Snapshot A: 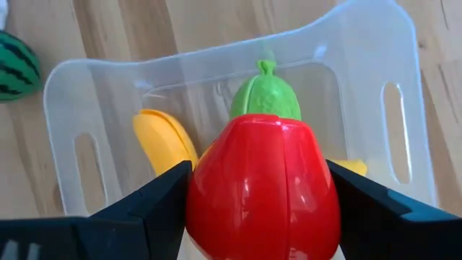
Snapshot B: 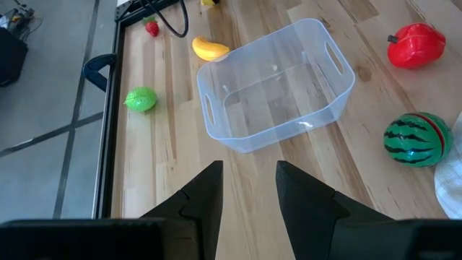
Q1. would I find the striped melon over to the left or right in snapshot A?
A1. left

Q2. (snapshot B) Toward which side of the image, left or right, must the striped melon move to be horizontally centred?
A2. left

